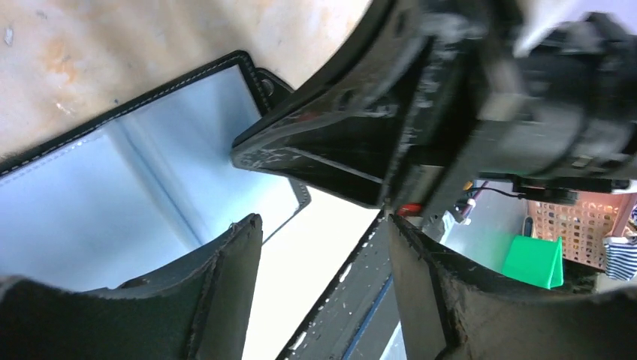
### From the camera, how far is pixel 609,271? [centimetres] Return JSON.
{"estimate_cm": 66.4}

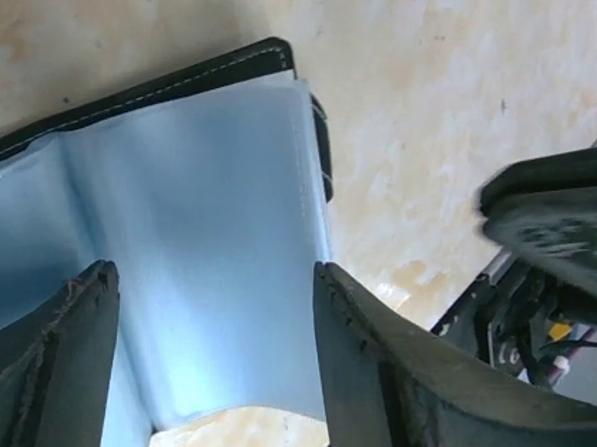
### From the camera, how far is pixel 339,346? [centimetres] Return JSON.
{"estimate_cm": 12.0}

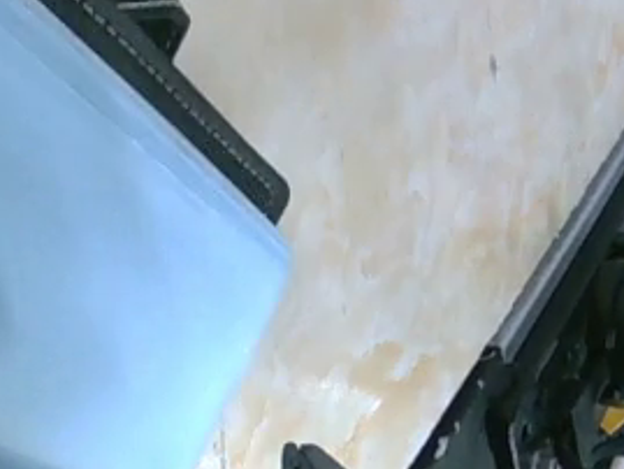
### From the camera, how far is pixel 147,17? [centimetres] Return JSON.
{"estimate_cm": 16.9}

